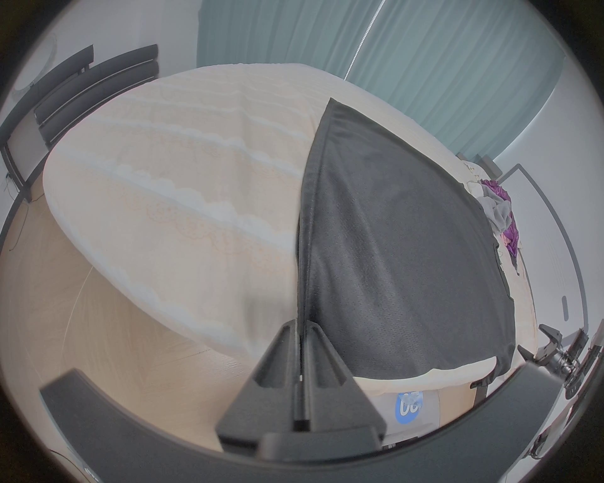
Q1. Which is closer: the surface at (311, 140), the surface at (396, 274)?
A1. surface at (396, 274)

Q2. The surface at (199, 155) or the surface at (226, 338): which one is farther away from the camera?
A2. surface at (199, 155)

Q3. In the actual world, the surface at (199, 155) is how far from the surface at (311, 140) in centimeters?
A3. 13.4

Q4. Depth to the surface at (341, 230), please. Report lengths in centimeters.
A4. 12.8

Q5. Can you estimate how far the surface at (237, 339) is from the surface at (396, 274) in centimeters?
A5. 13.1

Q6. Give the depth of the surface at (237, 339) relative to the camera. Report lengths in centimeters.
A6. 8.6

Q7. What depth does the camera see the surface at (241, 329) at in centimeters?
A7. 8.7

